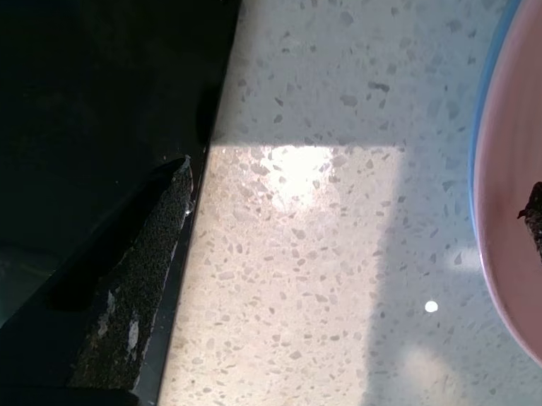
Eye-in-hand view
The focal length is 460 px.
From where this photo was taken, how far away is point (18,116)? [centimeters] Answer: 15.2 cm.
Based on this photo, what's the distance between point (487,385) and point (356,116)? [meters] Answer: 0.152 m.
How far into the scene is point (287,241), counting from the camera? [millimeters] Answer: 174 mm.
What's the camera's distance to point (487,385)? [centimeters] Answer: 21.1 cm.
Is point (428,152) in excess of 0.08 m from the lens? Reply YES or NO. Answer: YES.
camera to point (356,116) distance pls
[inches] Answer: 5.9 in.
